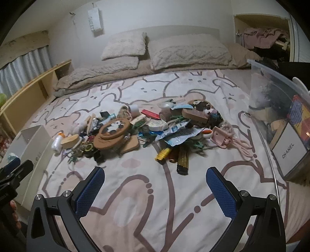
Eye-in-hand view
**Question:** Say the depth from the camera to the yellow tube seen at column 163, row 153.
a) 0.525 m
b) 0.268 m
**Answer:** b

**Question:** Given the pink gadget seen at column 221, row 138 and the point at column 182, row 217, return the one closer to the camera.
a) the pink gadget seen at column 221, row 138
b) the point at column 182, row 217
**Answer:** b

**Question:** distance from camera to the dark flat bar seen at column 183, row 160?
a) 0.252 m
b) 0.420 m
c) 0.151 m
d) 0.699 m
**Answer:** a

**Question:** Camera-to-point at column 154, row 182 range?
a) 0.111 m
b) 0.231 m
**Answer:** b

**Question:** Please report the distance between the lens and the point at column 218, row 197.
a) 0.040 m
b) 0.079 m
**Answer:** b

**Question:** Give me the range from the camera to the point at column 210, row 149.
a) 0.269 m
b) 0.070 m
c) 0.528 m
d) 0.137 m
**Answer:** a

